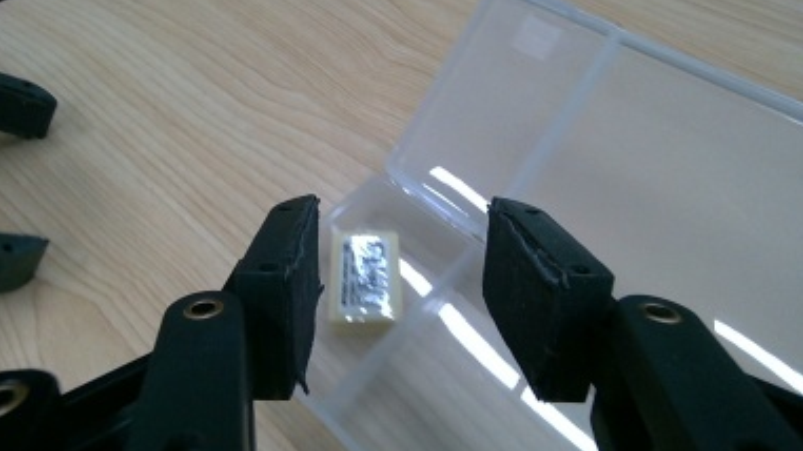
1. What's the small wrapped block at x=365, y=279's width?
Approximately 2.4 cm.
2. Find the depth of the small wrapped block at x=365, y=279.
Approximately 15.4 cm.
